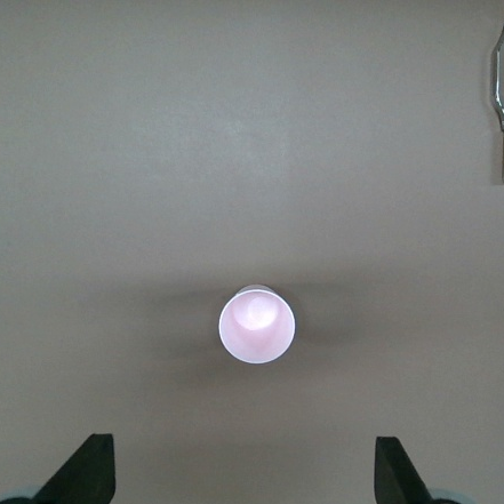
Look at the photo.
<question>What's the distance from the claw tips to the pink cup seen at column 256, row 319 in cm? Round it. Reply in plain English.</question>
<answer>Straight-line range from the fingertips to the pink cup seen at column 256, row 319: 36 cm.</answer>
